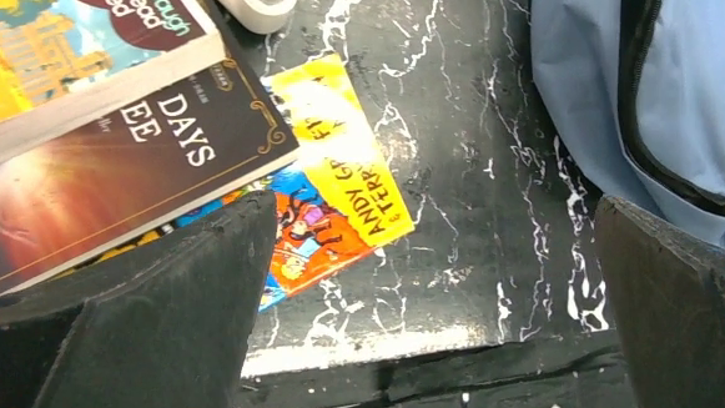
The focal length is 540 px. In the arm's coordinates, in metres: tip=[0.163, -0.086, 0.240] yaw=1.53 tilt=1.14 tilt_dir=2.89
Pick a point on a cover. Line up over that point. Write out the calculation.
Cover: pixel (115, 177)
Going straight down, the gripper lands at: (299, 237)
Offset right in the image ≈ -0.101 m
Offset up in the image ≈ 0.029 m
Image right, in the arm's axes = (cos(yaw), sin(yaw)) = (cos(1.53), sin(1.53)) = (0.041, 0.999)
Image up, in the arm's axes = (-sin(yaw), cos(yaw)) = (-0.999, 0.041)
Move = offset right * image right + offset up * image up = -0.101 * (0.041, 0.999) + 0.029 * (-0.999, 0.041) = (-0.033, -0.100) m
New position = tip + move = (0.163, -0.086) + (-0.033, -0.100) = (0.130, -0.186) m
Distance to move = sqrt((-0.033)^2 + (-0.100)^2) = 0.105 m
Lined up before moving (within 0.02 m)? 0.105 >= 0.02, so no
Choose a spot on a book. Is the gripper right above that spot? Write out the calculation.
Book: pixel (68, 24)
Going straight down, the gripper lands at: (299, 237)
Offset right in the image ≈ -0.132 m
Offset up in the image ≈ 0.109 m
Image right, in the arm's axes = (cos(yaw), sin(yaw)) = (cos(1.53), sin(1.53)) = (0.041, 0.999)
Image up, in the arm's axes = (-sin(yaw), cos(yaw)) = (-0.999, 0.041)
Move = offset right * image right + offset up * image up = -0.132 * (0.041, 0.999) + 0.109 * (-0.999, 0.041) = (-0.114, -0.127) m
New position = tip + move = (0.163, -0.086) + (-0.114, -0.127) = (0.049, -0.213) m
Distance to move = sqrt((-0.114)^2 + (-0.127)^2) = 0.171 m
Lined up (within 0.02 m)? 0.171 >= 0.02, so no
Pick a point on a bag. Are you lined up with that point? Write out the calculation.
Bag: pixel (706, 13)
Going straight down, the gripper lands at: (299, 237)
Offset right in the image ≈ 0.319 m
Offset up in the image ≈ 0.191 m
Image right, in the arm's axes = (cos(yaw), sin(yaw)) = (cos(1.53), sin(1.53)) = (0.041, 0.999)
Image up, in the arm's axes = (-sin(yaw), cos(yaw)) = (-0.999, 0.041)
Move = offset right * image right + offset up * image up = 0.319 * (0.041, 0.999) + 0.191 * (-0.999, 0.041) = (-0.178, 0.327) m
New position = tip + move = (0.163, -0.086) + (-0.178, 0.327) = (-0.015, 0.241) m
Distance to move = sqrt((-0.178)^2 + 0.327^2) = 0.372 m
Lined up (within 0.02 m)? 0.372 >= 0.02, so no
